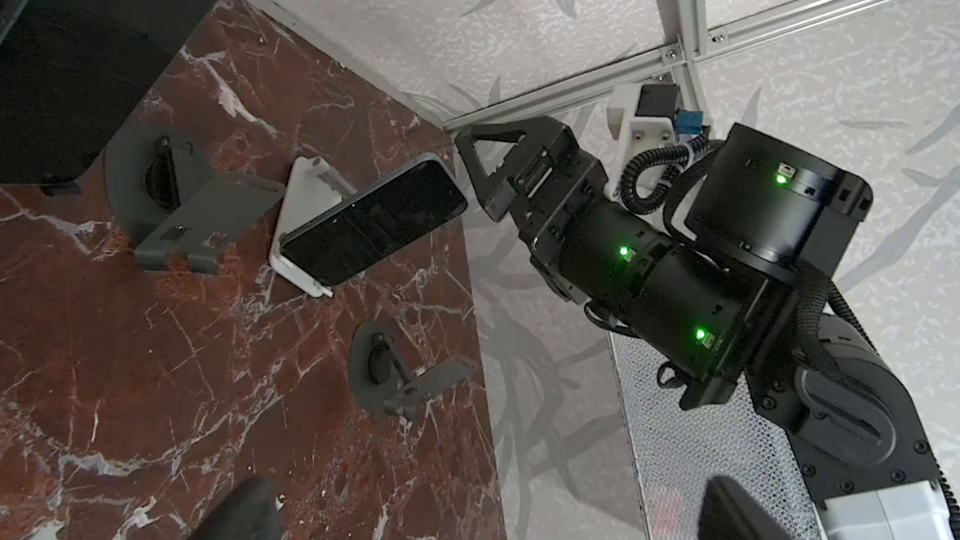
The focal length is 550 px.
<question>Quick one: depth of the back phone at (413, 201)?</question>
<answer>The camera is 44.2 centimeters from the back phone at (413, 201).</answer>
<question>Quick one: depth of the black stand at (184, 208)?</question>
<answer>The camera is 33.0 centimeters from the black stand at (184, 208).</answer>
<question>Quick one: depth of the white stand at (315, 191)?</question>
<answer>The camera is 51.0 centimeters from the white stand at (315, 191).</answer>
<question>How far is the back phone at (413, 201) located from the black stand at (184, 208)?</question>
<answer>About 16.6 centimeters, straight-line.</answer>
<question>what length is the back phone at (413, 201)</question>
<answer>Estimated 14.5 centimeters.</answer>
